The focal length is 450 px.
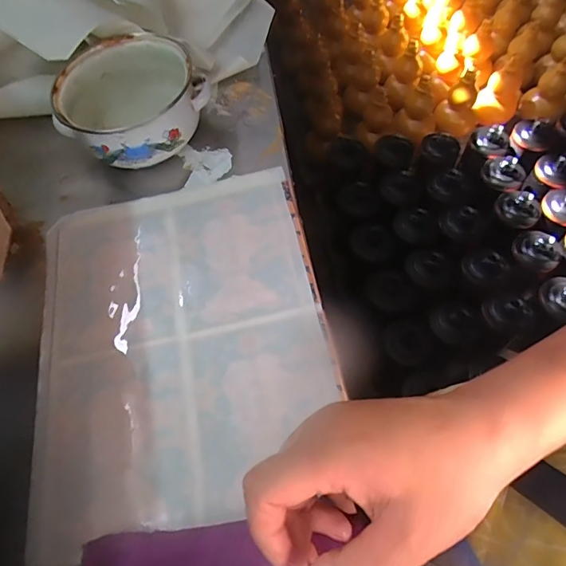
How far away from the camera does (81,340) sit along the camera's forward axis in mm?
370

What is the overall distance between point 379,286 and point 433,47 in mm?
744

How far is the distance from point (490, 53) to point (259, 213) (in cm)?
103.1

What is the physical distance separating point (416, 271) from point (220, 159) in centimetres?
43.4

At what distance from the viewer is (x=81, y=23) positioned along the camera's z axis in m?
0.46

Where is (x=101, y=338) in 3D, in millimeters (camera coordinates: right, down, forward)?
(-150, 46, 371)

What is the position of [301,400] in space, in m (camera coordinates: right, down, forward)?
(0.014, 0.087, 0.330)

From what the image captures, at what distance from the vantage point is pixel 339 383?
0.34m

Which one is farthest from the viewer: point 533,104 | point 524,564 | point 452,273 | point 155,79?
point 533,104

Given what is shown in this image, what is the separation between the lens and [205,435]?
322mm

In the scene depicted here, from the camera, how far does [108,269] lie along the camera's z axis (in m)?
0.41

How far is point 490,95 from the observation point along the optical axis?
41.26 inches

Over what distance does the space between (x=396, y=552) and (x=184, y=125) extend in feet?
1.31

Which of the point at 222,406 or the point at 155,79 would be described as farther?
the point at 155,79

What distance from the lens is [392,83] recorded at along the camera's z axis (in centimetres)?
114.6

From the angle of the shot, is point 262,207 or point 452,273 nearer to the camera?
point 262,207

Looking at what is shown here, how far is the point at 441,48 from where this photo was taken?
1123mm

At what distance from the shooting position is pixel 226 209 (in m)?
0.43

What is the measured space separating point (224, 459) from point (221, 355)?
0.08 meters

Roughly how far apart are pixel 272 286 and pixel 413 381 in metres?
0.46

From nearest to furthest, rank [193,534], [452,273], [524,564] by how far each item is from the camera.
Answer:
[193,534] → [524,564] → [452,273]

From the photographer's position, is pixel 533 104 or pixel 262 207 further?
pixel 533 104

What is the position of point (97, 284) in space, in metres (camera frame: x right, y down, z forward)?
(-0.164, 0.002, 0.397)
